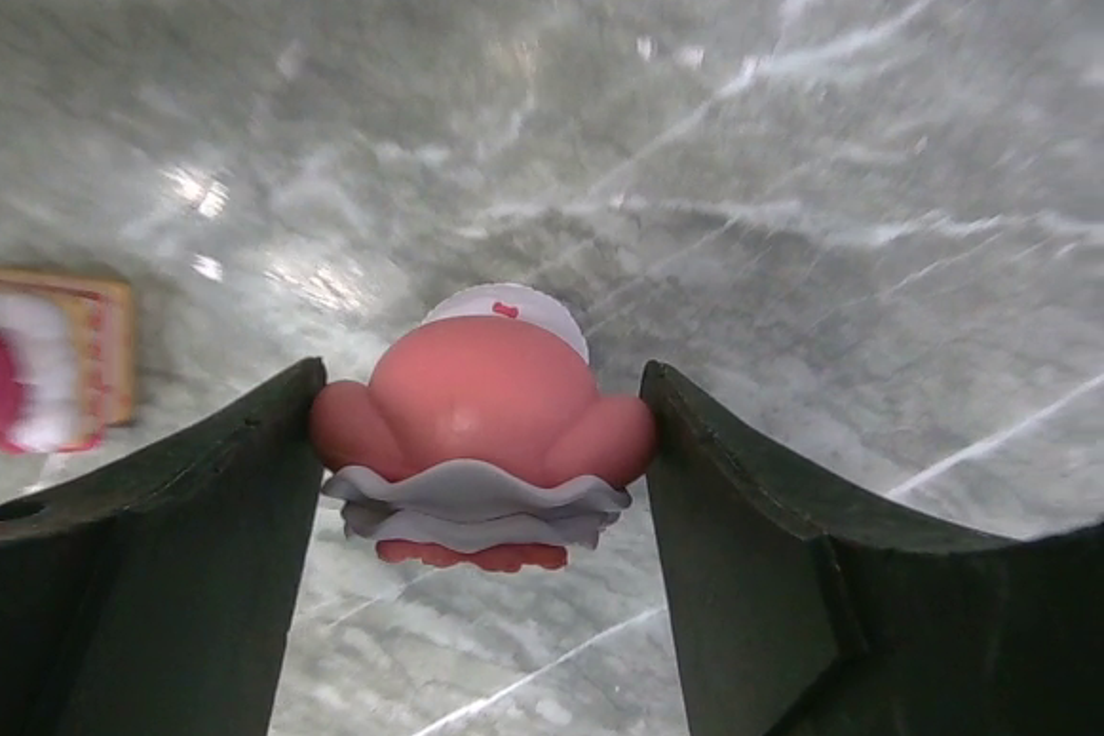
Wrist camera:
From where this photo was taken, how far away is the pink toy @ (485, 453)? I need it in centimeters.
11.5 cm
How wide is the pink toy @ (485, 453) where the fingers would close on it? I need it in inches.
1.8 in
